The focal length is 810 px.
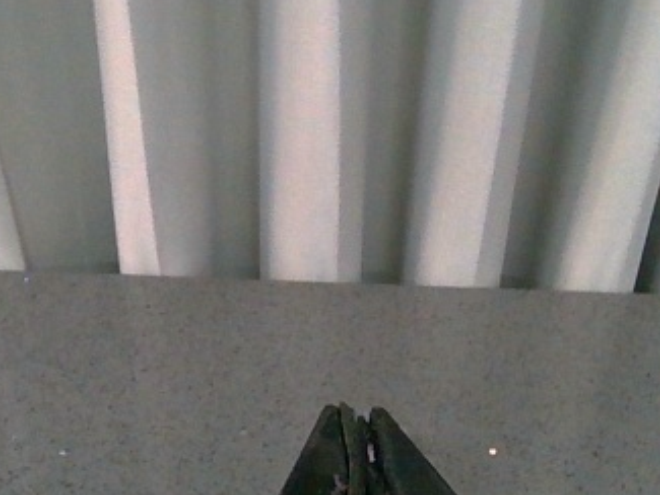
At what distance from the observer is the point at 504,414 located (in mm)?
495

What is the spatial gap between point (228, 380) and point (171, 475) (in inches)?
3.44

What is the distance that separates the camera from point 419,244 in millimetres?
620

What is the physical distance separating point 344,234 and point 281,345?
0.104 m

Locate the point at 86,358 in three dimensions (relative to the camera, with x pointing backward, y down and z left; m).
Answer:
(-0.522, 0.073, 0.161)

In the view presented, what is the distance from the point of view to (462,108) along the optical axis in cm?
54.7

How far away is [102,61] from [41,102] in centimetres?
7.9

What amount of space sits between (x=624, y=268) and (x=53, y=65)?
0.441 meters

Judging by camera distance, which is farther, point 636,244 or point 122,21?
point 636,244

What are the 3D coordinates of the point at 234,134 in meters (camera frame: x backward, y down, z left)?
(-0.600, -0.084, 0.071)

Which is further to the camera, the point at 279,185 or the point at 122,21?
the point at 279,185

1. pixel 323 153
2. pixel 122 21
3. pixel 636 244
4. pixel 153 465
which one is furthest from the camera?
pixel 636 244

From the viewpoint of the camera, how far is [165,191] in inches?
22.84

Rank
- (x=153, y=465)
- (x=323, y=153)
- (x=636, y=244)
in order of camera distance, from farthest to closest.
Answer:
1. (x=636, y=244)
2. (x=323, y=153)
3. (x=153, y=465)

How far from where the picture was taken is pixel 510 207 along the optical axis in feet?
1.991

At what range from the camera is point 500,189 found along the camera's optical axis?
0.580m

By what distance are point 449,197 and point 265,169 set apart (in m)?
0.134

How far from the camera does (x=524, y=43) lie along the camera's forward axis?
0.522 m

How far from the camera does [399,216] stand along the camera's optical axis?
0.633 m

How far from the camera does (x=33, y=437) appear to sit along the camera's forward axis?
45.6 cm

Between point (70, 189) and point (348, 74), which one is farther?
point (70, 189)

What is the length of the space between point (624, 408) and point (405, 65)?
0.267 metres

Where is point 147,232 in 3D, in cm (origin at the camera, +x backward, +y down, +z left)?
(-59.3, -1.1, 13.6)
